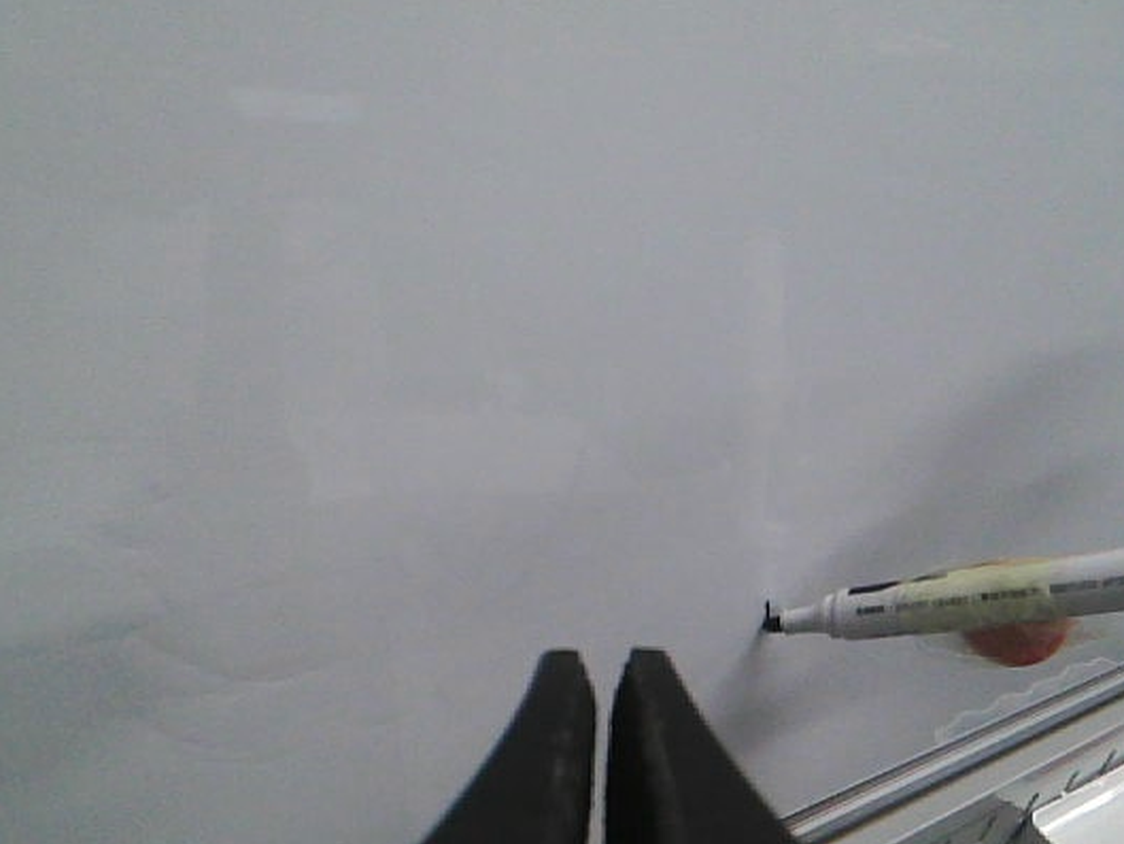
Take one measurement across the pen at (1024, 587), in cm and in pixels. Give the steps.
Physical span ≈ 1.5 cm
Endpoints: (1021, 561), (1030, 622)
Span in pixels = √((1030 - 1021)² + (622 - 561)²) = 62 px
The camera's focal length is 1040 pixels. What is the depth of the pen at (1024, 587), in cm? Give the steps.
Depth = focal length · physical span / span in pixels = 1040 · 1.5 / 62 = 25.2 cm
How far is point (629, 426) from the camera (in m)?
0.23
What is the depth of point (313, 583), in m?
0.21
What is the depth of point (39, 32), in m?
0.14
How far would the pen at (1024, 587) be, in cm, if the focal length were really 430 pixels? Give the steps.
Depth = focal length · physical span / span in pixels = 430 · 1.5 / 62 = 10.4 cm
